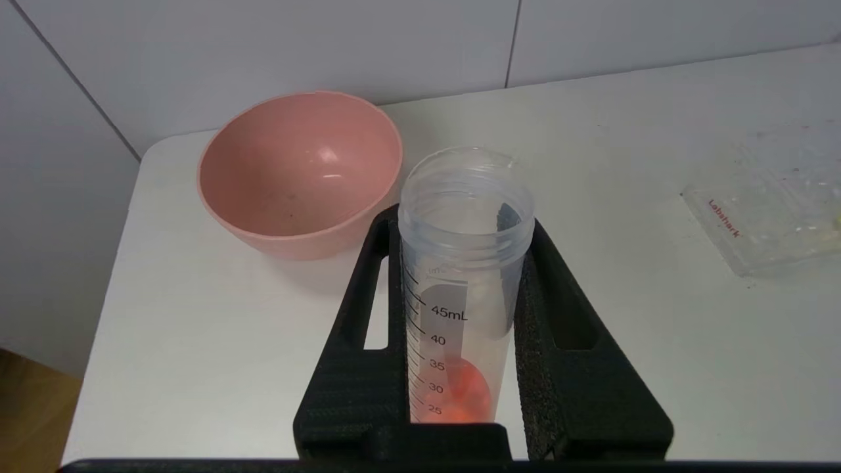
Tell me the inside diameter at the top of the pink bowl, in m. 0.144 m
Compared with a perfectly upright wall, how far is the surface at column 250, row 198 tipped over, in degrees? 31°
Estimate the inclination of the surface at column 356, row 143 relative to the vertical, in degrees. 22°
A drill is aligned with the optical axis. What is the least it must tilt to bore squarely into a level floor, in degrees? 33°
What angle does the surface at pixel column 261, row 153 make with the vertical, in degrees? 24°
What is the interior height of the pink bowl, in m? 0.072 m
